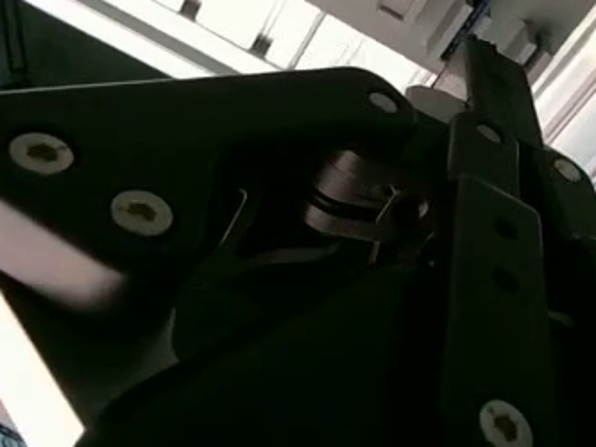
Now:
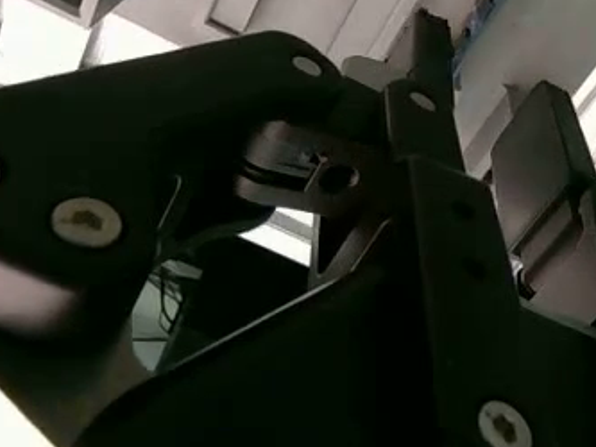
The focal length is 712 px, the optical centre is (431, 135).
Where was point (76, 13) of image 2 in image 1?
out of view
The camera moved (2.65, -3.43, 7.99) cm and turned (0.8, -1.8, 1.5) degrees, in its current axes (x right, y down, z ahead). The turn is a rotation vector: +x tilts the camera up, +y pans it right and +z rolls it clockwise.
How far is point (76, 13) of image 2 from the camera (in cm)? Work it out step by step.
Same point in image 1: out of view, so can't triangulate
Depth by eye ≈ 22.2 cm
